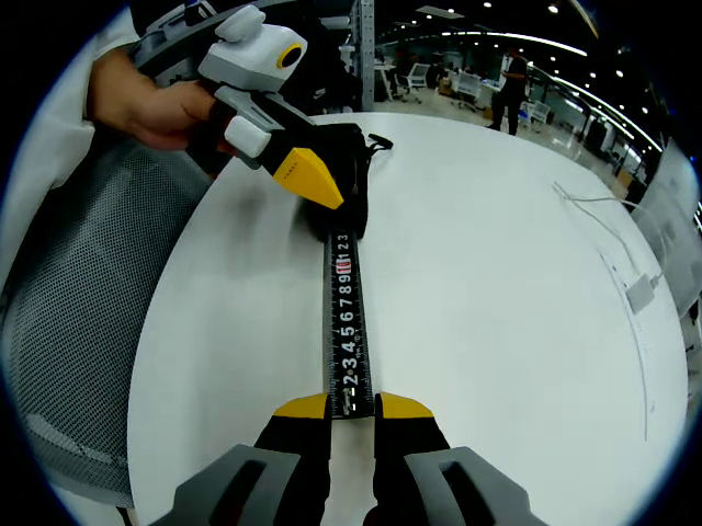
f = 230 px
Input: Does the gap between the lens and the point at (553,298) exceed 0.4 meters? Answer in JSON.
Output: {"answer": false}
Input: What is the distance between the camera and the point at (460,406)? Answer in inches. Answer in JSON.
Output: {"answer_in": 4.6}
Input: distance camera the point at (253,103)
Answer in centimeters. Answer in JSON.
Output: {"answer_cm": 14.0}
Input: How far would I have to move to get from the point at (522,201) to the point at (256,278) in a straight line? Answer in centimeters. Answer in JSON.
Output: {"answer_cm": 31.4}
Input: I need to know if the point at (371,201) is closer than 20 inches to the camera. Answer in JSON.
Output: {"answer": true}
